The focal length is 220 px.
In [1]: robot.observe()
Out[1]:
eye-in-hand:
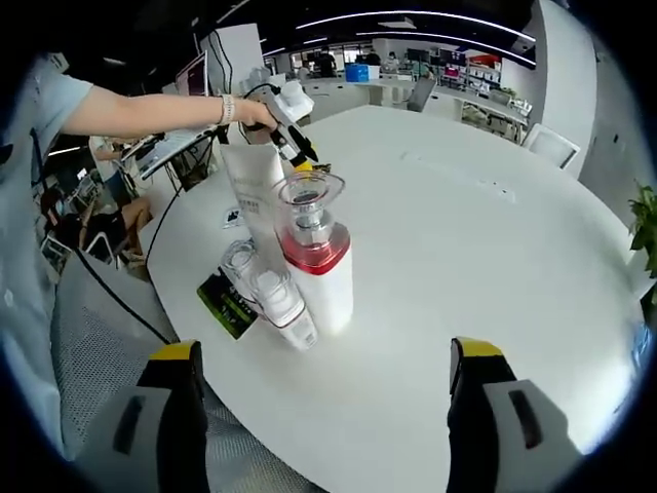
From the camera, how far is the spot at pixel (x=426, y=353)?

The range from the camera to the spot at pixel (x=426, y=353) is 18.5 cm.

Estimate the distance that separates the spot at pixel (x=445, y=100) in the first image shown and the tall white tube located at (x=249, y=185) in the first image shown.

Between the spot at pixel (x=445, y=100) in the first image shown and the tall white tube located at (x=249, y=185) in the first image shown, the distance is 232.8 cm.

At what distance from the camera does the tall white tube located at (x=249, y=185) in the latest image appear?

Seen from the camera, the tall white tube located at (x=249, y=185) in the latest image lies at a depth of 13.4 cm.

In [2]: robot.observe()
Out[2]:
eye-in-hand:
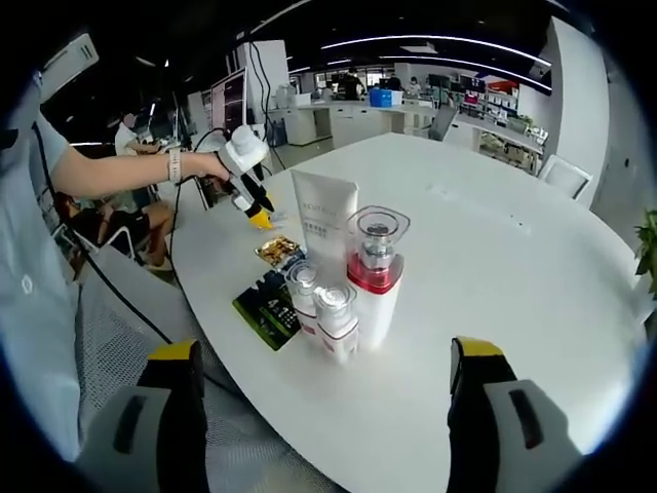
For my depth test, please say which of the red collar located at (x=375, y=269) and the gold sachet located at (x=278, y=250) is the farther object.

For the red collar located at (x=375, y=269) versus the gold sachet located at (x=278, y=250), the deeper object is the gold sachet.

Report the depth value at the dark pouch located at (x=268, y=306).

The dark pouch located at (x=268, y=306) has a depth from the camera of 28.6 cm.

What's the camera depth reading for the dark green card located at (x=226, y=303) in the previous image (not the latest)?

In camera coordinates, the dark green card located at (x=226, y=303) in the previous image (not the latest) has a depth of 25.3 cm.

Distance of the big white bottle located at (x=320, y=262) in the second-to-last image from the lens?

The distance between the lens and the big white bottle located at (x=320, y=262) in the second-to-last image is 12.6 cm.

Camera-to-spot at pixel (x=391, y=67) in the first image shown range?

Along the camera's viewing axis, the spot at pixel (x=391, y=67) in the first image shown is 363.7 cm out.

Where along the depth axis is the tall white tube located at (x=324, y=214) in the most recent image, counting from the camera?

The range from the camera to the tall white tube located at (x=324, y=214) in the most recent image is 16.1 cm.

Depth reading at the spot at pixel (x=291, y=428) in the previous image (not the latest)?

Relative to the camera, the spot at pixel (x=291, y=428) in the previous image (not the latest) sits at a depth of 14.8 cm.

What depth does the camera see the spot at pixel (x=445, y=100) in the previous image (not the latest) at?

By my estimate, the spot at pixel (x=445, y=100) in the previous image (not the latest) is 153.3 cm from the camera.

